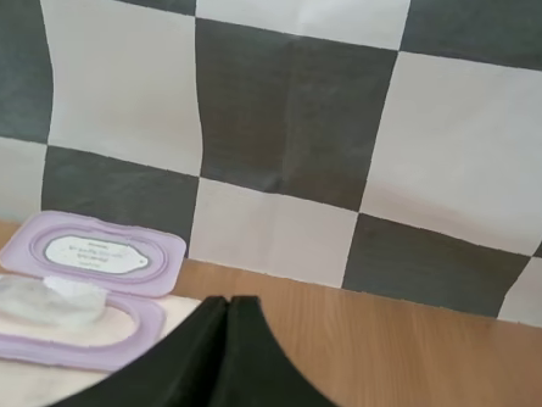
The distance between the lens and the point at [123, 252] is 33.2 centimeters.
Of the pair the point at [452, 360] and the point at [481, 29], the one farther out is the point at [452, 360].
From the look of it, the point at [323, 339] is 39.6 centimeters from the camera.
Between the point at [235, 57] and the point at [273, 174], the one closer to the camera is the point at [235, 57].
